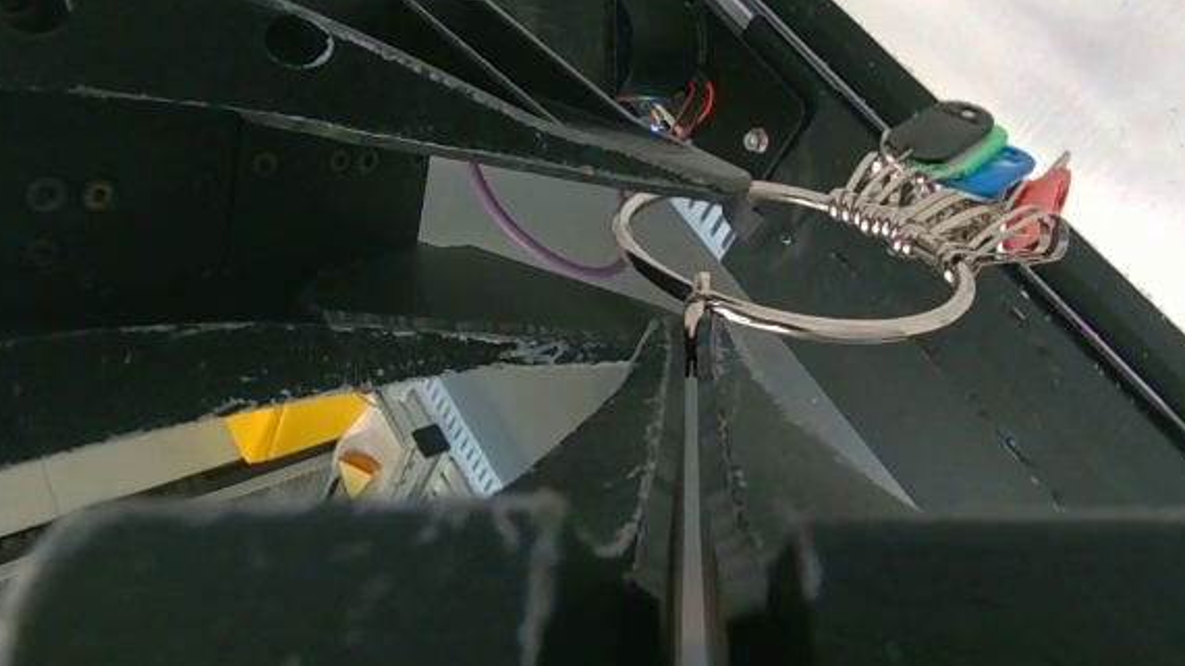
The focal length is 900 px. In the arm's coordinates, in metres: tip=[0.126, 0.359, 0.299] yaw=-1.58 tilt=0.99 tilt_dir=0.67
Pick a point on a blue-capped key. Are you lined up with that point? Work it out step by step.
Blue-capped key: pixel (1001, 173)
Spot straight below the gripper: (1013, 233)
Error right in the image ~ -0.017 m
Error up in the image ~ 0.012 m
Image right, in the arm's axes = (cos(yaw), sin(yaw)) = (cos(-1.58), sin(-1.58)) = (-0.009, -1.000)
Image up, in the arm's axes = (-sin(yaw), cos(yaw)) = (1.000, -0.009)
Move = error right * image right + error up * image up = -0.017 * (-0.009, -1.000) + 0.012 * (1.000, -0.009) = (0.012, 0.017) m
New position = tip + move = (0.126, 0.359) + (0.012, 0.017) = (0.138, 0.376) m
Length of the move = sqrt(0.012**2 + 0.017**2) = 0.021 m
Lined up (within 0.02 m)? 0.021 >= 0.02, so no
